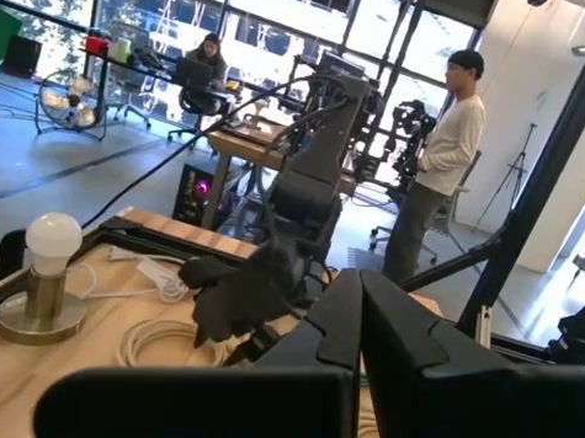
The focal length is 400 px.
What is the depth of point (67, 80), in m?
4.005
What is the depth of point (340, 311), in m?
0.078
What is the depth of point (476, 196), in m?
4.625
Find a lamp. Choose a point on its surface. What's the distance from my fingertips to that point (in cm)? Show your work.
Where the fingertips would meet: at (361, 290), depth ≈ 11.0 cm
Lamp: at (41, 315), depth ≈ 50.3 cm
Ahead = object depth − fingertip depth = 50.3 − 11.0 = 39.3 cm
Right of the fingertips ≈ -37.0 cm
Down from the fingertips ≈ 10.2 cm
Total distance = √(ahead² + right² + down²) = √(39.3² + (-37.0)² + 10.2²) = 54.9 cm
